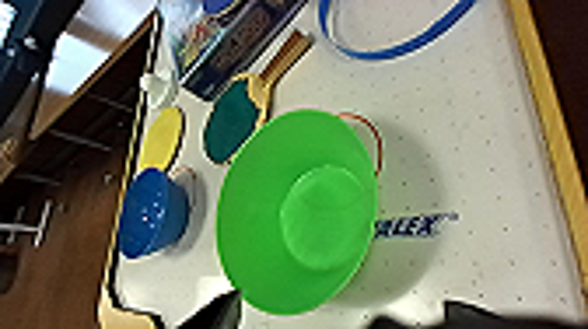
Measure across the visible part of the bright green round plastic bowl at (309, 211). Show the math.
True span ≈ 18.6 cm
Opposite edges: (218, 211), (376, 211)
Span in the image = 376 - 218 = 158 px
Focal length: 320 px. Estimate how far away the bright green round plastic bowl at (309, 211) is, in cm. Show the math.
Distance from the camera = focal length · true span / span in the image = 320 · 18.6 / 158 = 37.7 cm
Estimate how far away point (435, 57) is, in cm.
32.6
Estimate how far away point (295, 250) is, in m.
0.382
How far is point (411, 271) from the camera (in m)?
0.292
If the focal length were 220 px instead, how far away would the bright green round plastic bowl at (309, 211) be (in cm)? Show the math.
Distance from the camera = focal length · true span / span in the image = 220 · 18.6 / 158 = 25.9 cm
